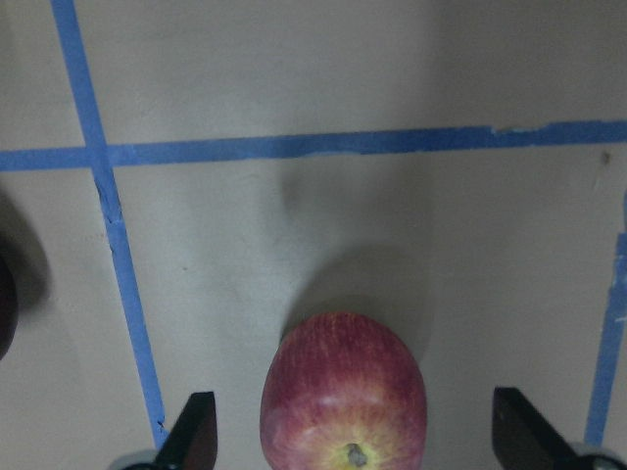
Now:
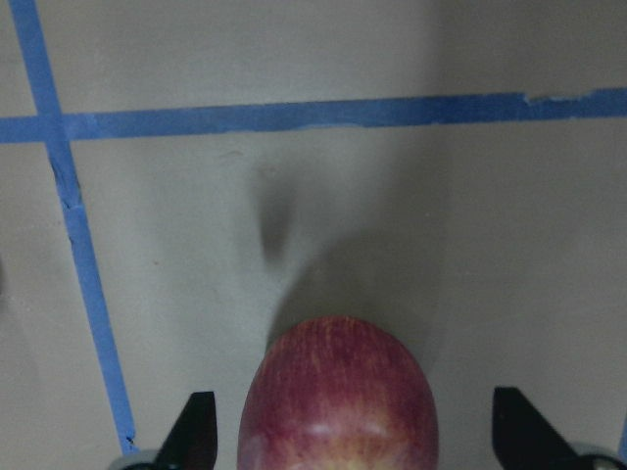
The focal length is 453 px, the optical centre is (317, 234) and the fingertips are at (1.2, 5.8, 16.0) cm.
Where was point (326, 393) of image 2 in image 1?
[334, 372]
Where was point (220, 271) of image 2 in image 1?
[240, 275]
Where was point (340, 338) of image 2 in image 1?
[343, 329]
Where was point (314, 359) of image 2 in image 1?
[323, 346]
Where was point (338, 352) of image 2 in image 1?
[342, 340]
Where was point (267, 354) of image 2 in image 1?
[282, 344]
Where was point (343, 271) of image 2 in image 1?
[345, 274]
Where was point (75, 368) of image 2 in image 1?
[114, 361]
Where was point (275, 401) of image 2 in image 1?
[292, 380]
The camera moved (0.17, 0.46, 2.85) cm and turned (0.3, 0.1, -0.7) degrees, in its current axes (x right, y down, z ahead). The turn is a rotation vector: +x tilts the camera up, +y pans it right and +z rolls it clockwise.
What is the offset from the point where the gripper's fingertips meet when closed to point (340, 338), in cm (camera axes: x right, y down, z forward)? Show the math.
Same point in image 1: (343, 329)
Lens distortion: small
Corrected for the turn = (343, 329) rotated by (-0.3, -0.1, 0.7) degrees = (341, 332)
Shift in y = 332 - 338 = -6 px, too small to triangulate
Depth ≈ 16.1 cm
Right of the camera = (x - centre x) * depth / focal length = (340 - 317) * 16.1 / 453 = 0.8 cm
Down from the camera = (y - centre y) * depth / focal length = (338 - 234) * 16.1 / 453 = 3.7 cm
From the fingertips = (right, down, depth) - fingertips = (0.8, 3.7, 16.1) - (1.2, 5.8, 16.0) = (-0.4, -2.1, 0.1) cm
Between the fingers? no
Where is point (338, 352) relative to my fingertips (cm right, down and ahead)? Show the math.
Same point in image 1: (342, 340)
Lens distortion: small
Corrected for the turn = (342, 340) rotated by (-0.3, -0.1, 0.7) degrees = (340, 343)
Shift in y = 343 - 352 = -9 px, too small to triangulate
Depth ≈ 15.5 cm
Right of the camera = (x - centre x) * depth / focal length = (338 - 317) * 15.5 / 453 = 0.7 cm
Down from the camera = (y - centre y) * depth / focal length = (352 - 234) * 15.5 / 453 = 4.0 cm
From the fingertips = (right, down, depth) - fingertips = (0.7, 4.0, 15.5) - (1.2, 5.8, 16.0) = (-0.5, -1.8, -0.5) cm
Between the fingers? no
